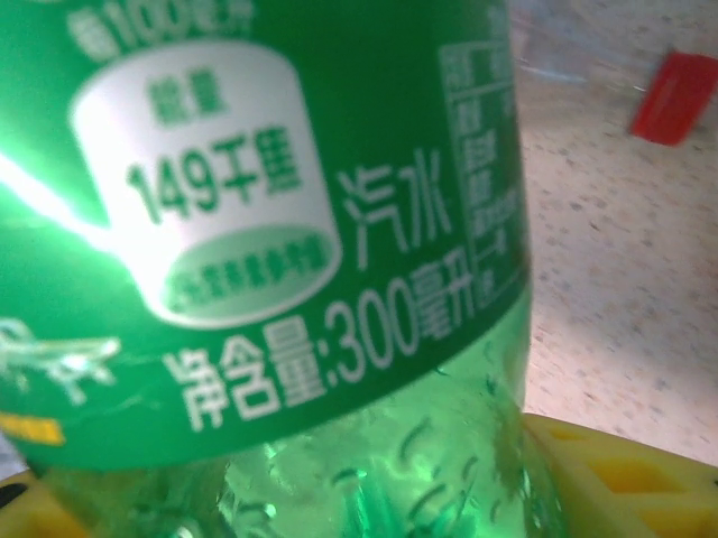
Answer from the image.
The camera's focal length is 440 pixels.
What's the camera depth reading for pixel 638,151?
about 0.186 m
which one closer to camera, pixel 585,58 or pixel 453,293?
pixel 453,293
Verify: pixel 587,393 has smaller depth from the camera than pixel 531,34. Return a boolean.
true
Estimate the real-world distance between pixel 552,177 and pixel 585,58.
about 0.057 m
